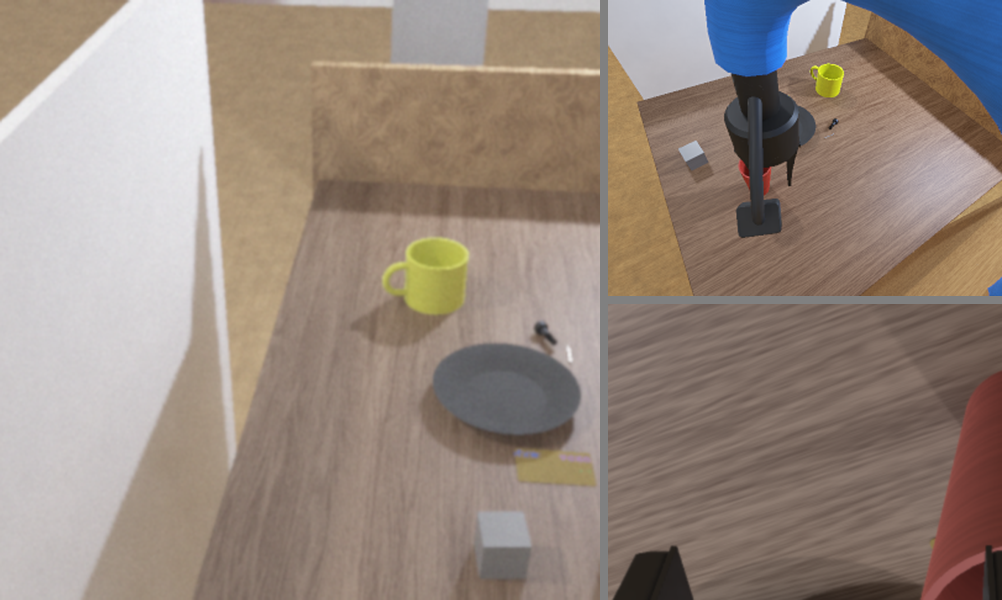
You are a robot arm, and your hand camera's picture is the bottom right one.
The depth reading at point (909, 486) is 32.5 centimeters.
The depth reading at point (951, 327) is 27.7 centimeters.
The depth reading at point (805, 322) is 29.0 centimeters.
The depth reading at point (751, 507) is 35.0 centimeters.
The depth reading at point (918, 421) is 30.5 centimeters.
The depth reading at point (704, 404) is 32.2 centimeters.
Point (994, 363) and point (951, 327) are 2.3 centimeters apart.
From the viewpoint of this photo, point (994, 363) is 28.2 centimeters away.
